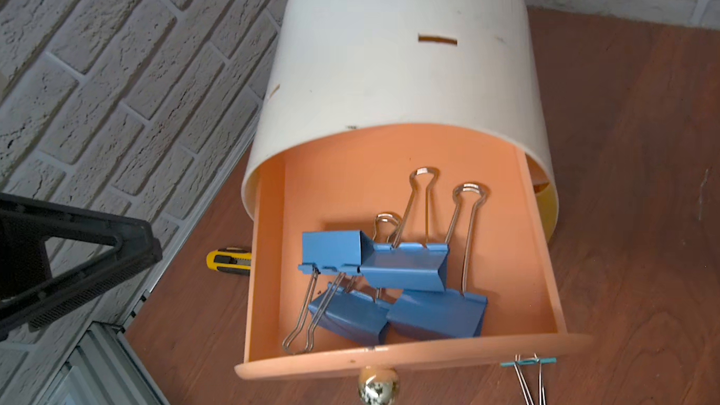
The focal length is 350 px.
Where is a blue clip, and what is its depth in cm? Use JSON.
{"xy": [335, 252], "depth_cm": 23.1}
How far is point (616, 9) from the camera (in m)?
0.44
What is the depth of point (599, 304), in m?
0.34
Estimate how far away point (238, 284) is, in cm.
51.3
